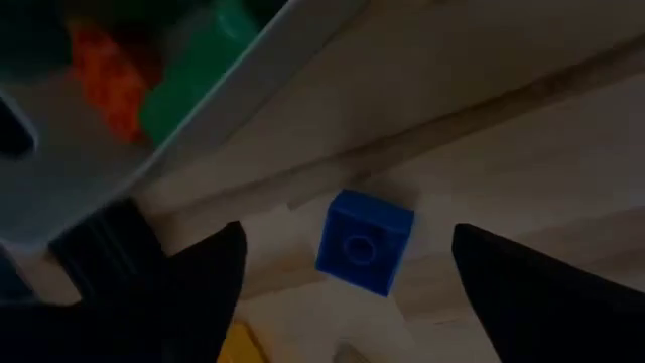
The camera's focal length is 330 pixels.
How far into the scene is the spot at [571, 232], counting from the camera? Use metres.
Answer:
The spot at [571, 232] sits about 0.119 metres away.
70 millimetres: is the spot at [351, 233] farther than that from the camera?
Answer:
yes
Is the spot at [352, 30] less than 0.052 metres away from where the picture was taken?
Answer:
no
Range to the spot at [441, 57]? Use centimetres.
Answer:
Close to 11.5 centimetres.
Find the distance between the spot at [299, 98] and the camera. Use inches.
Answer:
Approximately 5.5 inches.
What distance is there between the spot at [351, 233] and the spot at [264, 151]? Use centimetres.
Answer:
Around 5.9 centimetres.
